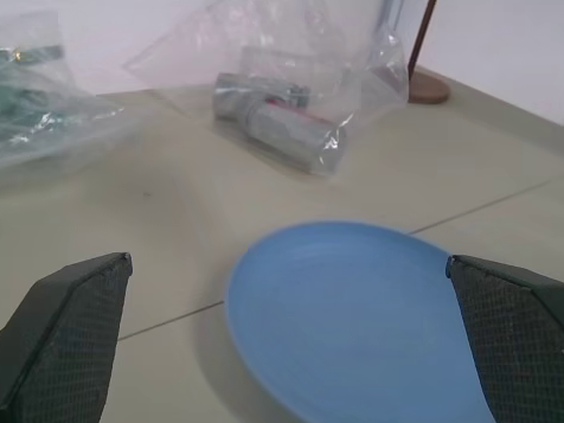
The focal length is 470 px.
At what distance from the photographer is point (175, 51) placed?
628 millimetres

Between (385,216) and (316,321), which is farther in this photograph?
(385,216)

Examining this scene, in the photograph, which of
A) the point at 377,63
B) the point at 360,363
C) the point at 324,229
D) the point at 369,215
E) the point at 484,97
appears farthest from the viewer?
the point at 484,97

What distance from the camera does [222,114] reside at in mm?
558

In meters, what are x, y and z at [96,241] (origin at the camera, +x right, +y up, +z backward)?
(-0.142, -0.023, -0.349)

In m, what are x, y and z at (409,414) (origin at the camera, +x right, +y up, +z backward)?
(0.067, -0.107, -0.247)

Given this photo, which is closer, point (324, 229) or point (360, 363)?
point (360, 363)

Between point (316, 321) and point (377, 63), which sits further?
point (377, 63)

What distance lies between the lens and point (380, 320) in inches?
12.35

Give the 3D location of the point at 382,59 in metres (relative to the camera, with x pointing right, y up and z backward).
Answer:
(0.117, 0.178, -0.565)

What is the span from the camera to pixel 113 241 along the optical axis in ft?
1.151

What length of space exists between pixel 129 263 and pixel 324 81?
52.8cm

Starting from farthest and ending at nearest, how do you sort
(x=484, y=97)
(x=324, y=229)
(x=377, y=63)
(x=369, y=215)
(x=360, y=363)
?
(x=484, y=97)
(x=377, y=63)
(x=369, y=215)
(x=324, y=229)
(x=360, y=363)

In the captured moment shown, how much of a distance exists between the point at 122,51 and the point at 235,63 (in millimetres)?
150

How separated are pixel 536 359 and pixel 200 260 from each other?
0.948 feet

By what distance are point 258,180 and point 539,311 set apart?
1.325 ft

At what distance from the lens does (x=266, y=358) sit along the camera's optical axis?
262 mm

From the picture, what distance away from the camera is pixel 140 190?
423 millimetres

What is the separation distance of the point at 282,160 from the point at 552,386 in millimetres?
454

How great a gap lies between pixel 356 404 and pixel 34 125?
0.346 m

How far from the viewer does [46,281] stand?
77 mm

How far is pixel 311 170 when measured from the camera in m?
0.488

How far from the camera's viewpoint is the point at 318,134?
47.6 centimetres
